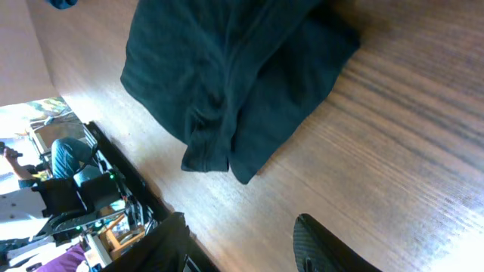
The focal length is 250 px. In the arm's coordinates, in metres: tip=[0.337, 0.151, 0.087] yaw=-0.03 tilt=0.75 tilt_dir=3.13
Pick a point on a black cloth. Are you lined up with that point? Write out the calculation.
Black cloth: pixel (234, 64)
Where the gripper would land, going straight down: (343, 142)
Gap right in the picture ≈ -0.060 m
Gap up in the picture ≈ 0.047 m
Picture right, in the arm's axes = (cos(yaw), sin(yaw)) = (cos(-0.03), sin(-0.03)) = (1.000, -0.030)
Picture up, in the arm's axes = (-sin(yaw), cos(yaw)) = (0.030, 1.000)
Move = gap right * picture right + gap up * picture up = -0.060 * (1.000, -0.030) + 0.047 * (0.030, 1.000) = (-0.059, 0.049) m
Target = tip + move = (0.337, 0.151) + (-0.059, 0.049) = (0.278, 0.200) m
Distance to move = sqrt((-0.059)^2 + 0.049^2) = 0.077 m
Lined up (within 0.02 m)? 0.077 >= 0.02, so no
